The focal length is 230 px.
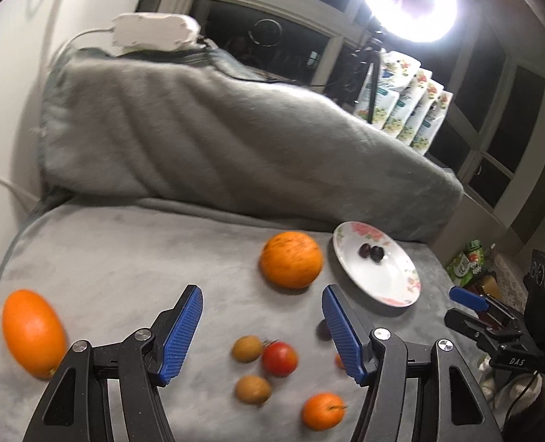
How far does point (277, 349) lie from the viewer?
0.601 feet

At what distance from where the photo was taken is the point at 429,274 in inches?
16.54

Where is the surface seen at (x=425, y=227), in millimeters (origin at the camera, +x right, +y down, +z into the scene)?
(380, 12, 481)

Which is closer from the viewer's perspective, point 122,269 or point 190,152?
point 122,269

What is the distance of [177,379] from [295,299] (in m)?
0.16

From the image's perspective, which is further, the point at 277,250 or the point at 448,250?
the point at 448,250

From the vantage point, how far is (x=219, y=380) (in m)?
0.16

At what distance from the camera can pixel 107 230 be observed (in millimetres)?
234

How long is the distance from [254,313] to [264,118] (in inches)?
8.51

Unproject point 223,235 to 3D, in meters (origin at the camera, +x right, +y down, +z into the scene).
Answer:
(-0.065, 0.019, 0.307)

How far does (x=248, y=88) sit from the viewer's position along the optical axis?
0.23 m

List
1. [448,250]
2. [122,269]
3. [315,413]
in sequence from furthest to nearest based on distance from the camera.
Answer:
1. [448,250]
2. [122,269]
3. [315,413]

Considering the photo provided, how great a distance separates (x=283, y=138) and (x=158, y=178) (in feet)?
0.55

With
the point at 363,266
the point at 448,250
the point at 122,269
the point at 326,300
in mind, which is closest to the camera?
the point at 326,300

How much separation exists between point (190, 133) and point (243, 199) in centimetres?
12.1

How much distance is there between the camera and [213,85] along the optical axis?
21.7cm

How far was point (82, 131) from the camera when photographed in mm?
197

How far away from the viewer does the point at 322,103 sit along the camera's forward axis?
0.897ft

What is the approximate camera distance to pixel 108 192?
24.9 centimetres

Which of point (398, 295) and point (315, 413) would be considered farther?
point (398, 295)

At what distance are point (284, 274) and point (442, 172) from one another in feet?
1.44

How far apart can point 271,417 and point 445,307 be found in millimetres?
403

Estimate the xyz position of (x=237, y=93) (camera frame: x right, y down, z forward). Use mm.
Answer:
(-37, -141, 225)
